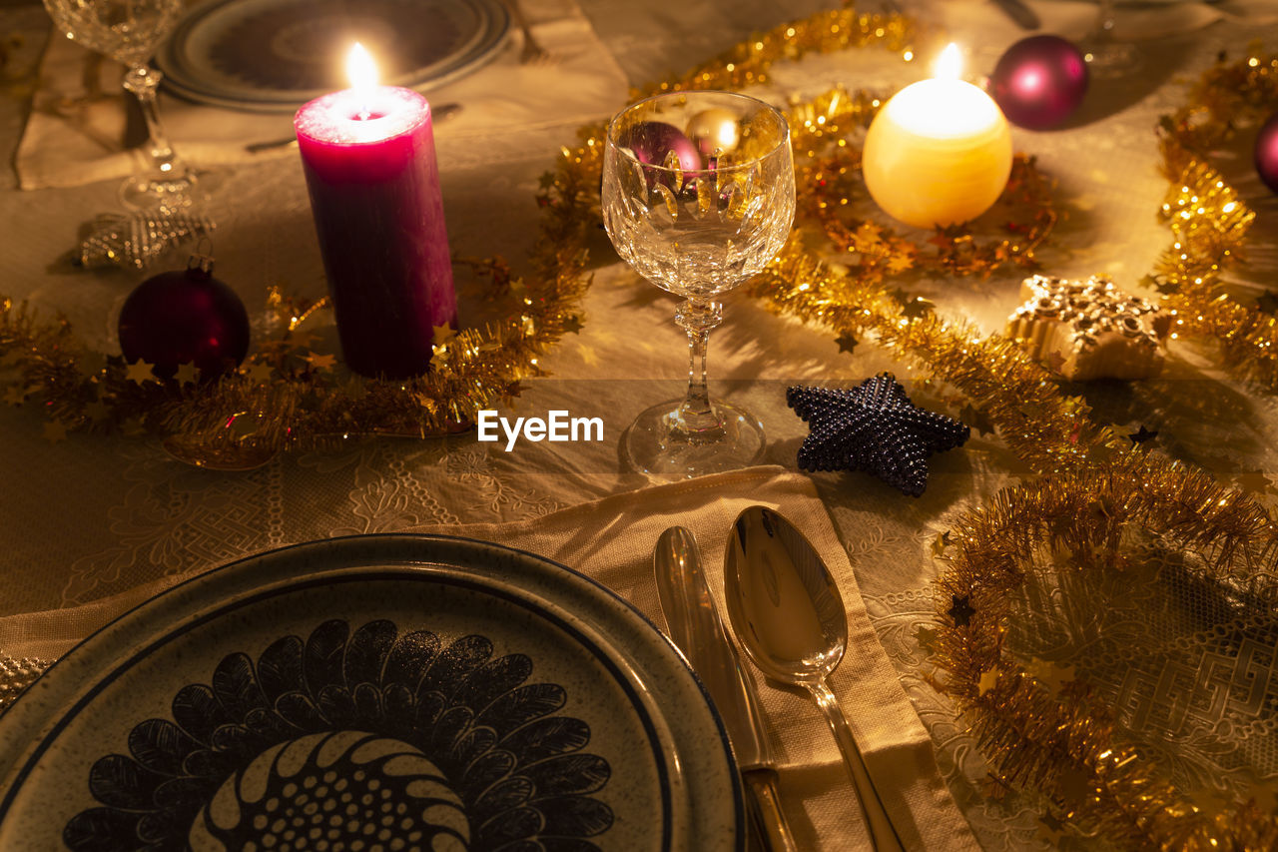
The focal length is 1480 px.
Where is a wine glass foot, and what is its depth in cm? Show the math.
Position in the image: (692, 445)
Opposite edges: (623, 444), (763, 438)
Span in the image = √((763 - 623)² + (444 - 438)²) = 140 px
Actual span ≈ 6.2 cm
Depth = focal length · actual span / span in the image = 1480 · 6.2 / 140 = 65.5 cm
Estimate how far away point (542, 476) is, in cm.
64.0
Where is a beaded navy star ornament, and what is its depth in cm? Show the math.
Position in the image: (873, 431)
Opposite edges: (786, 402), (959, 445)
Span in the image = √((959 - 786)² + (445 - 402)²) = 178 px
Actual span ≈ 7.5 cm
Depth = focal length · actual span / span in the image = 1480 · 7.5 / 178 = 62.4 cm
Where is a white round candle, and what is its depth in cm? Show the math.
Position in the image: (939, 151)
Opposite edges: (907, 223), (957, 48)
Span in the image = √((957 - 907)² + (223 - 48)²) = 182 px
Actual span ≈ 9.2 cm
Depth = focal length · actual span / span in the image = 1480 · 9.2 / 182 = 74.8 cm
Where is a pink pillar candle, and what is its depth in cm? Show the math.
Position in the image: (379, 224)
Opposite edges: (359, 91), (400, 378)
Span in the image = √((400 - 359)² + (378 - 91)²) = 290 px
Actual span ≈ 12.7 cm
Depth = focal length · actual span / span in the image = 1480 · 12.7 / 290 = 64.8 cm
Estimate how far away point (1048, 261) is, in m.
0.77
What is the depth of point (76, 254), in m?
0.78
